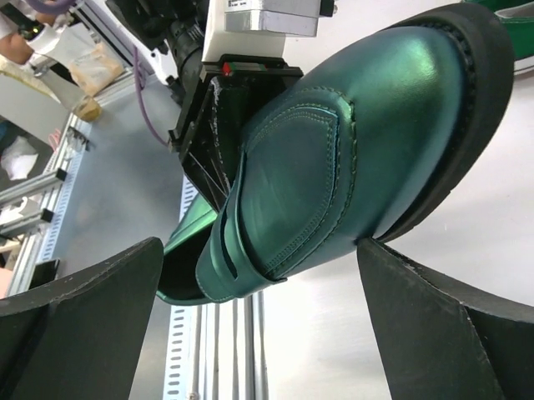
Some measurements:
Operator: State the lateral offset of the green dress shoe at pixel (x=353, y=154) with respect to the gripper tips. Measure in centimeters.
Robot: 3.5 cm right
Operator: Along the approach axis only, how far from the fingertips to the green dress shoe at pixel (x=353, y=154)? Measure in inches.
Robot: Around 0.3 in
